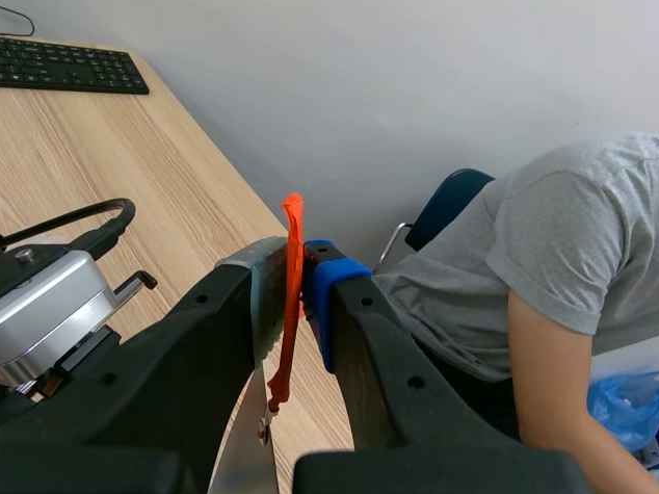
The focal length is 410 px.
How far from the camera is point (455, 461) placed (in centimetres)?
4.3

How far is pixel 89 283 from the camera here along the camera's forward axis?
0.149 m

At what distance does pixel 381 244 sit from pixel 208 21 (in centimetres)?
66.0

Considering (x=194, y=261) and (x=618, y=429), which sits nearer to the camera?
(x=194, y=261)

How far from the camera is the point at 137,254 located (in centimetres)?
48.2

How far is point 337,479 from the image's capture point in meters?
0.041

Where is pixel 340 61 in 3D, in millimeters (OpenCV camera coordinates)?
(22, -367, 802)

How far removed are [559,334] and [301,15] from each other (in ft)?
2.249

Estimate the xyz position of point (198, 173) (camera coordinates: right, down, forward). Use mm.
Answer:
(-201, -113, 624)

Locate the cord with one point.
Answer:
(293,300)

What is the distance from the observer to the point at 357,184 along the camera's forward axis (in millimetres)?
986

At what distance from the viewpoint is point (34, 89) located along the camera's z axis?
0.601 m

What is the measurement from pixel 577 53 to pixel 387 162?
16.98 inches

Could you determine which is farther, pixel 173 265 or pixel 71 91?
pixel 71 91

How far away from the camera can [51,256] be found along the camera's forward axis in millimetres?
147

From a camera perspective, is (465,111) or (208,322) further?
(465,111)

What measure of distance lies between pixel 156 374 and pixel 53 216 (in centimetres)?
50.0

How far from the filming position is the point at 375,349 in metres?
0.073
